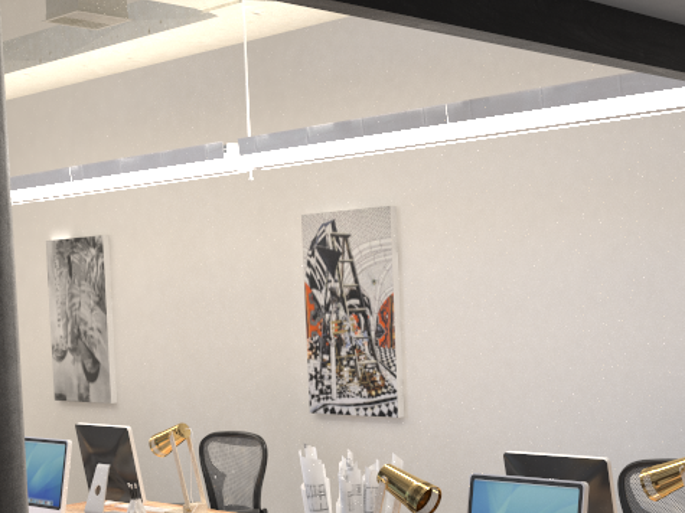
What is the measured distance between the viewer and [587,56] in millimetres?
2084

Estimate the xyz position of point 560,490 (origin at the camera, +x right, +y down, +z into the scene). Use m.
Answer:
(0.70, 0.75, 4.05)

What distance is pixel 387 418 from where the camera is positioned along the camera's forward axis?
7.25 meters

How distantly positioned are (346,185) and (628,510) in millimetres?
2809

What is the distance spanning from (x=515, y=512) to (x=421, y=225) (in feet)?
10.1

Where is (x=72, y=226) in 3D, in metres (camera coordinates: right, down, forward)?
(-1.95, -0.20, 9.51)

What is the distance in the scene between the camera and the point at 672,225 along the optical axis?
233 inches

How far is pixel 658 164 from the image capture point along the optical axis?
5979mm

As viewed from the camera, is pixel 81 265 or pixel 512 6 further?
pixel 81 265

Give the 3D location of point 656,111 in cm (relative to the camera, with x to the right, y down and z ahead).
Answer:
(103, -47, 417)

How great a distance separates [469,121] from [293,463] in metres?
3.64

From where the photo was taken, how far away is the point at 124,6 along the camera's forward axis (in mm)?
5176

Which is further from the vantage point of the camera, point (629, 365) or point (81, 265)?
point (81, 265)

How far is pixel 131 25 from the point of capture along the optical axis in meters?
6.34

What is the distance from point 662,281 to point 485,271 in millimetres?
1083

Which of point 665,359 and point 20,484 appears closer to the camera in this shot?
point 20,484

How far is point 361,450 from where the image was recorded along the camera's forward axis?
24.3 feet

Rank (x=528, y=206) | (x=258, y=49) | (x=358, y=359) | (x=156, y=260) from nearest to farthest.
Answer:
(x=528, y=206) → (x=358, y=359) → (x=258, y=49) → (x=156, y=260)

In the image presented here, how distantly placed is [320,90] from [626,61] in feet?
18.3

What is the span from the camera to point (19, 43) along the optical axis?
7.07 meters

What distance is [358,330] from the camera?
7.35 metres

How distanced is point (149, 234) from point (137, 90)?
0.97m

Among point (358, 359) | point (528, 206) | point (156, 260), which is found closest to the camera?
point (528, 206)
